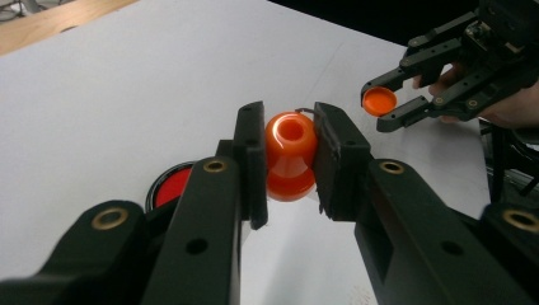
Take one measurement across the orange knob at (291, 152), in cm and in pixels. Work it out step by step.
True size ≈ 3.2 cm
Opposite edges: (291, 112), (291, 200)
Size in pixels = 200 − 112 = 88 px
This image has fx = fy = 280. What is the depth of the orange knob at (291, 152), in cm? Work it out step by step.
Depth = focal length × true size / size in pixels = 280 × 3.2 / 88 = 10.2 cm
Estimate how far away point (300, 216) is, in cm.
21.4
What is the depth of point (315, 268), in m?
0.189
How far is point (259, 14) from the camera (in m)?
0.437
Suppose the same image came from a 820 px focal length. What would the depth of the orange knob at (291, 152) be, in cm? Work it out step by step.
Depth = focal length × true size / size in pixels = 820 × 3.2 / 88 = 29.8 cm
